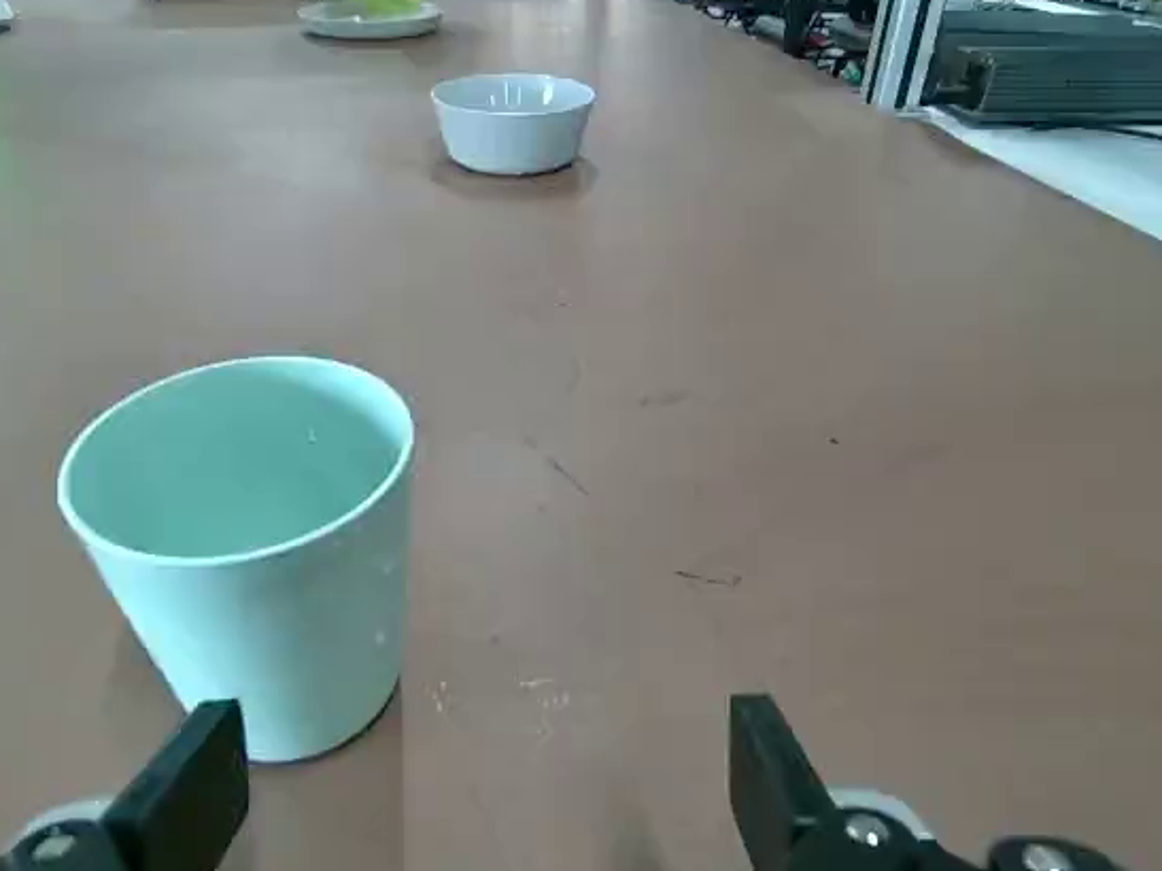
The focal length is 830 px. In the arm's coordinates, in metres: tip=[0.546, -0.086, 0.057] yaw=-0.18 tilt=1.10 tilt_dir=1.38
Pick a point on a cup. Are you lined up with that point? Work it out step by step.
Cup: at (232, 500)
Going straight down, the gripper lands at: (499, 864)
Offset right in the image ≈ -0.077 m
Offset up in the image ≈ 0.077 m
Image right, in the arm's axes = (cos(yaw), sin(yaw)) = (cos(-0.18), sin(-0.18)) = (0.984, -0.179)
Image up, in the arm's axes = (-sin(yaw), cos(yaw)) = (0.179, 0.984)
Move = offset right × image right + offset up × image up = -0.077 × (0.984, -0.179) + 0.077 × (0.179, 0.984) = (-0.062, 0.090) m
Target = tip + move = (0.546, -0.086) + (-0.062, 0.090) = (0.484, 0.004) m
Length of the move = √((-0.062)² + 0.090²) = 0.109 m
Lined up (within 0.02 m)? 0.109 ≥ 0.02, so no
